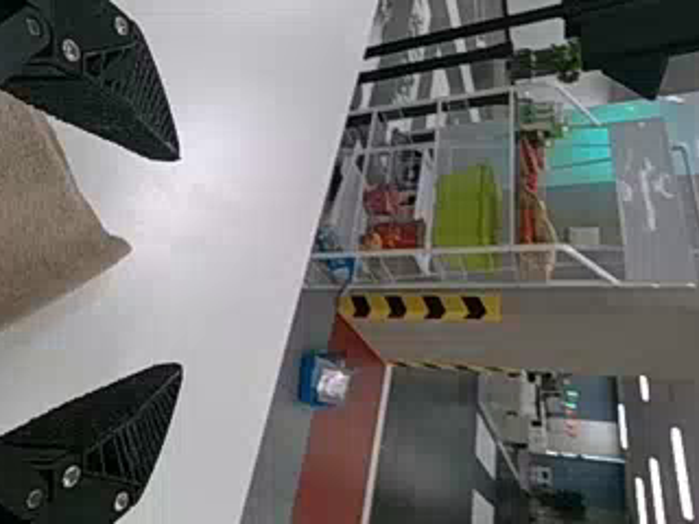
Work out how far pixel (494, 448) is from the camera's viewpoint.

729 centimetres

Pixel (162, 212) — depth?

33 centimetres

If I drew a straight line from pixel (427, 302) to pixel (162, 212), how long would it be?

199 centimetres

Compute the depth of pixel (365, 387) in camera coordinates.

282 centimetres

